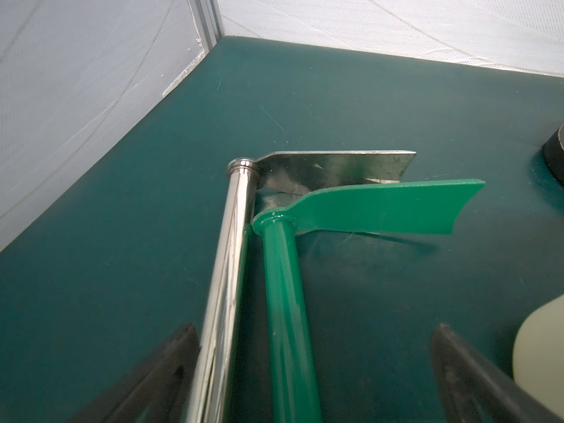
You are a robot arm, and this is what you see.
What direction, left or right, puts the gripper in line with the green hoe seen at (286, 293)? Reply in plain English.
Pretty sure it's left.
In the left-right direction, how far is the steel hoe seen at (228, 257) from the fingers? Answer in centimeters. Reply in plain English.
5.3 cm to the left, roughly.
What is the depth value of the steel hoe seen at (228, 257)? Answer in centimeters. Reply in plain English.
It's roughly 14.7 cm from the lens.
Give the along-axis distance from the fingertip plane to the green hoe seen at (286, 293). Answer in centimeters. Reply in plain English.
3.9 cm forward.
